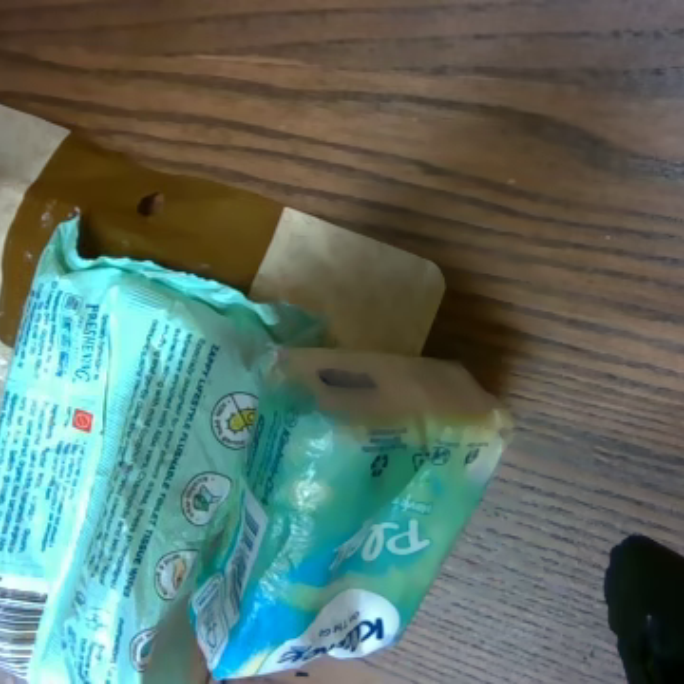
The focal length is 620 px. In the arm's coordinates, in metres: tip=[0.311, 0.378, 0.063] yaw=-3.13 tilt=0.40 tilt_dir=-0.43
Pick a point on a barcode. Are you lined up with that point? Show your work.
Barcode: at (18, 607)
Spot straight below the gripper: (353, 500)
Error right in the image ≈ -0.087 m
Error up in the image ≈ -0.047 m
Image right, in the arm's axes = (cos(yaw), sin(yaw)) = (cos(-3.13), sin(-3.13)) = (-1.000, -0.012)
Image up, in the arm's axes = (-sin(yaw), cos(yaw)) = (0.012, -1.000)
Move = error right · image right + error up · image up = -0.087 · (-1.000, -0.012) + (-0.047) · (0.012, -1.000) = (0.086, 0.048) m
Goal = tip + move = (0.311, 0.378) + (0.086, 0.048) = (0.397, 0.426) m
Distance to move = √(0.086² + 0.048²) = 0.098 m
Lined up (within 0.02 m)? 0.098 ≥ 0.02, so no
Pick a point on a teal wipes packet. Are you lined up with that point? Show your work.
Teal wipes packet: at (126, 411)
Spot straight below the gripper: (353, 500)
Error right in the image ≈ -0.059 m
Error up in the image ≈ 0.005 m
Image right, in the arm's axes = (cos(yaw), sin(yaw)) = (cos(-3.13), sin(-3.13)) = (-1.000, -0.012)
Image up, in the arm's axes = (-sin(yaw), cos(yaw)) = (0.012, -1.000)
Move = error right · image right + error up · image up = -0.059 · (-1.000, -0.012) + 0.005 · (0.012, -1.000) = (0.059, -0.004) m
Goal = tip + move = (0.311, 0.378) + (0.059, -0.004) = (0.370, 0.374) m
Distance to move = √(0.059² + (-0.004)²) = 0.059 m
Lined up (within 0.02 m)? 0.059 ≥ 0.02, so no
